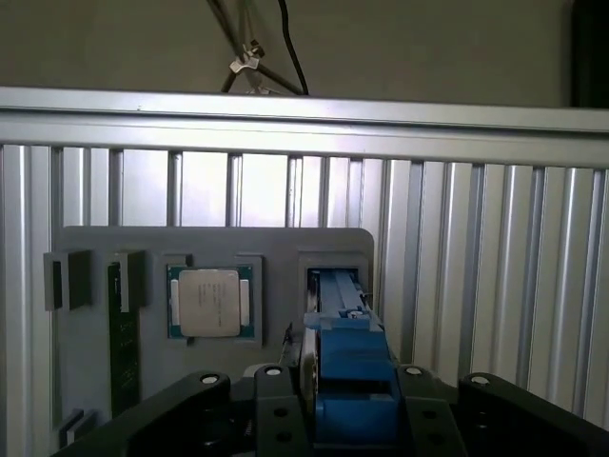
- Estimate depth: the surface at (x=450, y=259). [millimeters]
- Close to 248 mm.
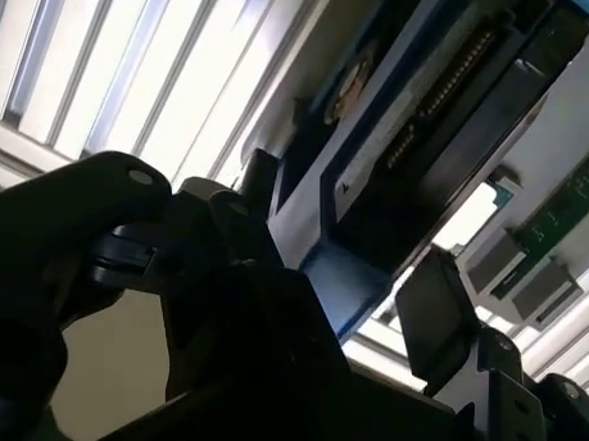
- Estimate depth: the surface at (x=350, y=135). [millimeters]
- Close to 145 mm.
